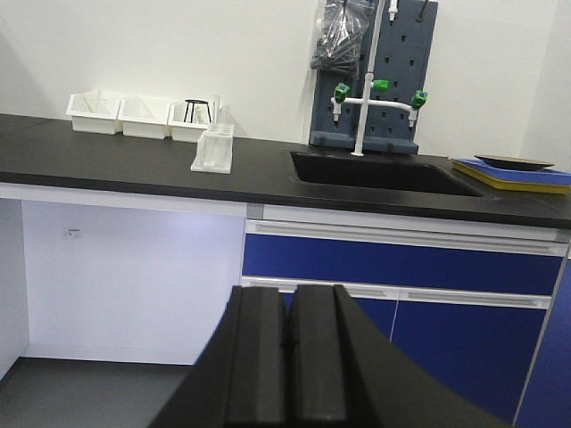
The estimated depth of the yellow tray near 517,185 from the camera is 4.2 feet.
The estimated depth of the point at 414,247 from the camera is 3.5 feet.
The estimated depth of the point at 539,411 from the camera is 4.0 feet.
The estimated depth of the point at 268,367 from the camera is 0.3 feet.
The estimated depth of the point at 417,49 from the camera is 5.3 feet.
